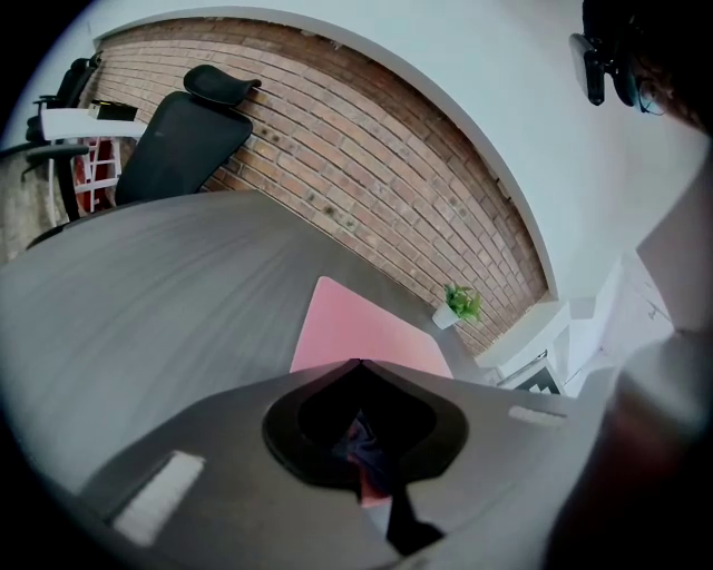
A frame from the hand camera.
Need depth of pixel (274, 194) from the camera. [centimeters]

58.3 centimetres

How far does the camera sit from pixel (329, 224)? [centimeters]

65.4 centimetres

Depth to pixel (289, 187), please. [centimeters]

57.7 centimetres

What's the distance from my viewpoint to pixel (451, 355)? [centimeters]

53.1 centimetres

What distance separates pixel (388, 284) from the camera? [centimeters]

68.1 centimetres

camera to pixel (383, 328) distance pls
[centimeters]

38.7 centimetres

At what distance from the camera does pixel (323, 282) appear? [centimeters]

37.8 centimetres

